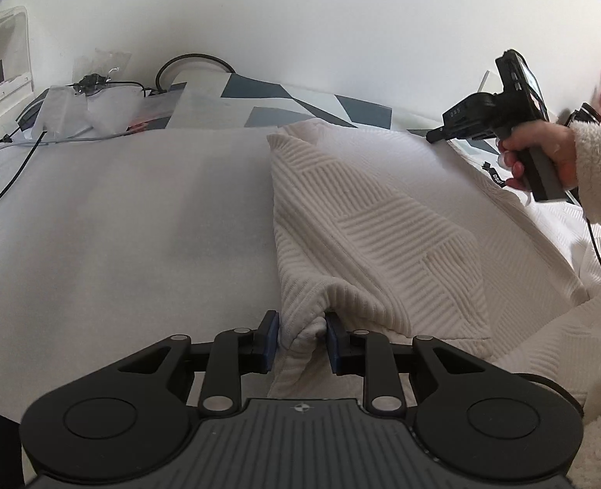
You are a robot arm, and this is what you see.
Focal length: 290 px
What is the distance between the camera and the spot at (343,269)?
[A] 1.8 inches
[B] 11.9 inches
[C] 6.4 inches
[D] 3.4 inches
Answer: C
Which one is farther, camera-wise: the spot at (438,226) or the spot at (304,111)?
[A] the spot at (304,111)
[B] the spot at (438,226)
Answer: A
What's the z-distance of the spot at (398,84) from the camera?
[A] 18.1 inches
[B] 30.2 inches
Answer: A
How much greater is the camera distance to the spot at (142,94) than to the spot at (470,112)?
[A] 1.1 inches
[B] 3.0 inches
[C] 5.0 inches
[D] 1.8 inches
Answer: B
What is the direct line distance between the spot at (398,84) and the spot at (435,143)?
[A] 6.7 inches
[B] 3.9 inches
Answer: A
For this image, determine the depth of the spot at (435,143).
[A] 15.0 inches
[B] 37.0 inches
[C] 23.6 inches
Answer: A
